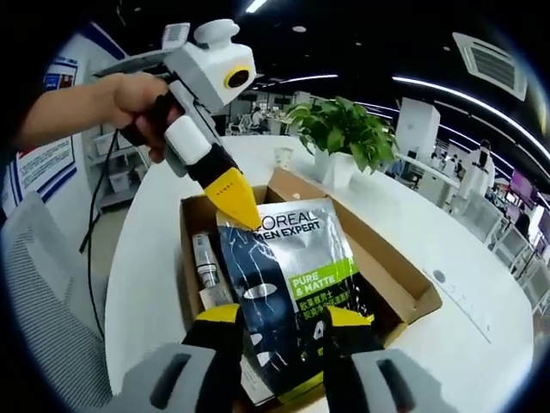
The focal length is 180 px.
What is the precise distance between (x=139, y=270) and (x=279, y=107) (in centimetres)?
673.6

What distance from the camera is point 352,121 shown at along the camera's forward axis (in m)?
0.449

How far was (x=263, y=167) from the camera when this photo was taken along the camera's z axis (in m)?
0.693

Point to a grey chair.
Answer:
[43, 284]

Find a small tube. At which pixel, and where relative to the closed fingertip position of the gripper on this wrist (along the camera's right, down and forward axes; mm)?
(204, 262), offset (-116, 0, 99)

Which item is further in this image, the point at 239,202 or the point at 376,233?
the point at 376,233

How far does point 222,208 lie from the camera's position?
0.118m

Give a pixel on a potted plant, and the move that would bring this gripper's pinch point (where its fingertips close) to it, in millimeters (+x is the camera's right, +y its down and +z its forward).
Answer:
(340, 130), offset (158, -321, 331)

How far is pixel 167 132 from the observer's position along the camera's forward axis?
0.291ft

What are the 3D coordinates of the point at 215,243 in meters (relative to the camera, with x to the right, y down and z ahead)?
(-0.111, 0.036, 0.286)

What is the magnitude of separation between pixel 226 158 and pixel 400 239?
0.443m

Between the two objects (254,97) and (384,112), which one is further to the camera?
(254,97)

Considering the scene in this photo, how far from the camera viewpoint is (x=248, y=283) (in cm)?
11.9

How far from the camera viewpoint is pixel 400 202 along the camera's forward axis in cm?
59.4

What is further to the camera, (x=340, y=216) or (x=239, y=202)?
(x=340, y=216)

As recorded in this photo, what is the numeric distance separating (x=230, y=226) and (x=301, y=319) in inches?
3.41

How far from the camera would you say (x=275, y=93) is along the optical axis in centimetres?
537.6

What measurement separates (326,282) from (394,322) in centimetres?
8.1

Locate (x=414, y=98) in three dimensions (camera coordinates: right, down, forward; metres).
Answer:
(3.839, -3.583, 3.257)

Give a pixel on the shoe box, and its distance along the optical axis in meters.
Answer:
(400,287), 0.236 meters

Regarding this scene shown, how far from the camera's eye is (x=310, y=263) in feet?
0.469
